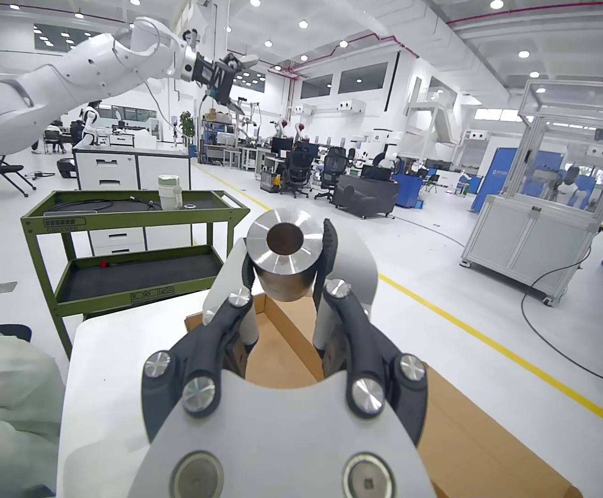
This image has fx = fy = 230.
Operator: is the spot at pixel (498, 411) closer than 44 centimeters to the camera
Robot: Nope.
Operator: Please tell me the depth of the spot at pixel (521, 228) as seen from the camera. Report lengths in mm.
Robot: It's about 2031 millimeters away.
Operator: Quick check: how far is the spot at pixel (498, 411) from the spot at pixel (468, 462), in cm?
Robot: ~103 centimeters
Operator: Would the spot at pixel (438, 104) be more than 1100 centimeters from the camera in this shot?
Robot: Nope.
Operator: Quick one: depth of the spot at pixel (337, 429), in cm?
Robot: It's 5 centimeters away.
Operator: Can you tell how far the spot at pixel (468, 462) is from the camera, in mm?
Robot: I'd estimate 336 millimeters.
